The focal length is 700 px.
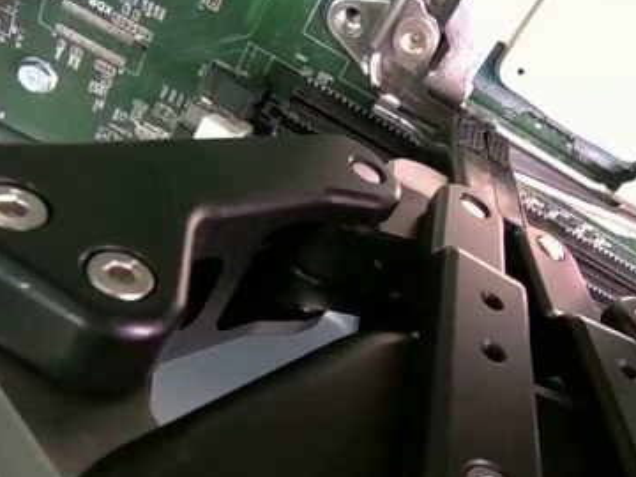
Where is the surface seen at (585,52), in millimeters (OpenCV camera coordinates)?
(51, -36, 132)

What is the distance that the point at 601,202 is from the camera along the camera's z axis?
0.154 metres

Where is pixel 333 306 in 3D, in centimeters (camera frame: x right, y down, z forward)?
(0.3, 1.1, 11.8)

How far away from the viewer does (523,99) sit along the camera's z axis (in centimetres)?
14.0

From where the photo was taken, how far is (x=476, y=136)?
0.144 m

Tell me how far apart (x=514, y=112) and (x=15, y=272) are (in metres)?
0.105

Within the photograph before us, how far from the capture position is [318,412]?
0.077 meters

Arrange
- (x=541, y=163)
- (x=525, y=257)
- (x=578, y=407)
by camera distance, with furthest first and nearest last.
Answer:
(x=541, y=163) → (x=525, y=257) → (x=578, y=407)

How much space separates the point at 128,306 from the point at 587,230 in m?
0.120

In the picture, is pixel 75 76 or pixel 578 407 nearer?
pixel 578 407

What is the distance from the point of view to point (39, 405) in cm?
7.4

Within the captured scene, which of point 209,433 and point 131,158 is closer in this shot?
point 209,433

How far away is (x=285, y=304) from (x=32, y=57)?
0.283ft

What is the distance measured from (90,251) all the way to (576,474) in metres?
0.064

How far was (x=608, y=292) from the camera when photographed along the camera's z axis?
0.168 metres

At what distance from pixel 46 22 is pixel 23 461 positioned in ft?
0.361

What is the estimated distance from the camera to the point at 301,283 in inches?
4.54

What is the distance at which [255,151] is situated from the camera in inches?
4.32

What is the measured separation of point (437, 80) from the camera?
0.141 m

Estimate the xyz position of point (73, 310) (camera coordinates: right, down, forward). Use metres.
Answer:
(-0.024, 0.007, 0.072)

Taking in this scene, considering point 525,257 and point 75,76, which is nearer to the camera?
point 525,257

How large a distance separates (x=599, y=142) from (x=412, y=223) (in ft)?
0.161

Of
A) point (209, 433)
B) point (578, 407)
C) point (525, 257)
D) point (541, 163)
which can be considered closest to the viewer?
point (209, 433)
